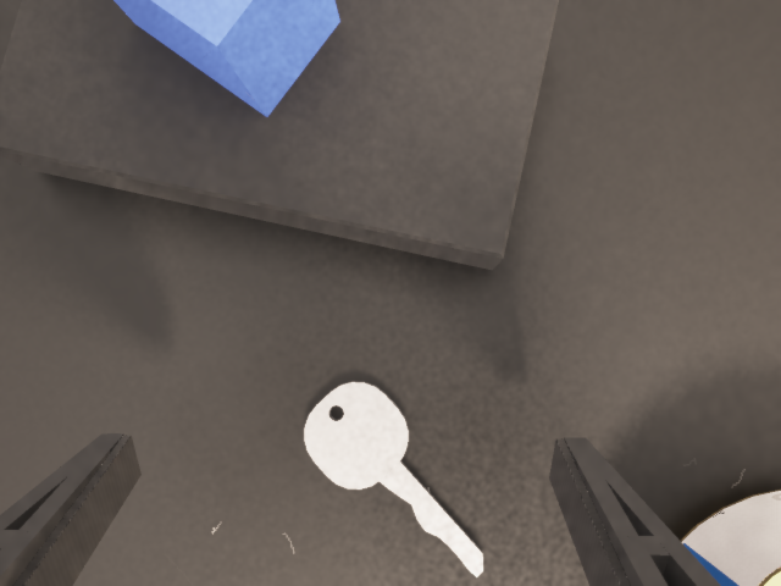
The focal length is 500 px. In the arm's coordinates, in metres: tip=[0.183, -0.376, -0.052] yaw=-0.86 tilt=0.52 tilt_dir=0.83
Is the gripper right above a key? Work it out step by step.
Key: at (377, 457)
Spot straight below the gripper: (358, 435)
Gap right in the picture ~ 0.005 m
Gap up in the picture ~ -0.005 m
Picture right, in the arm's axes = (cos(yaw), sin(yaw)) = (cos(-0.86), sin(-0.86)) = (0.652, -0.758)
Picture up, in the arm's axes = (-sin(yaw), cos(yaw)) = (0.758, 0.652)
Move = gap right * picture right + gap up * picture up = 0.005 * (0.652, -0.758) + (-0.005) * (0.758, 0.652) = (-0.001, -0.007) m
Target = tip + move = (0.183, -0.376) + (-0.001, -0.007) = (0.182, -0.383) m
Distance to move = sqrt((-0.001)**2 + (-0.007)**2) = 0.007 m
Lined up (within 0.02 m)? 0.007 < 0.02, so yes
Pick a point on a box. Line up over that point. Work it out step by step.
Box: at (331, 150)
Spot straight below the gripper: (358, 435)
Gap right in the picture ~ -0.005 m
Gap up in the picture ~ 0.069 m
Picture right, in the arm's axes = (cos(yaw), sin(yaw)) = (cos(-0.86), sin(-0.86)) = (0.652, -0.758)
Picture up, in the arm's axes = (-sin(yaw), cos(yaw)) = (0.758, 0.652)
Move = gap right * picture right + gap up * picture up = -0.005 * (0.652, -0.758) + 0.069 * (0.758, 0.652) = (0.049, 0.049) m
Target = tip + move = (0.183, -0.376) + (0.049, 0.049) = (0.232, -0.327) m
Distance to move = sqrt(0.049**2 + 0.049**2) = 0.069 m
Lined up before moving (within 0.02 m)? 0.069 >= 0.02, so no
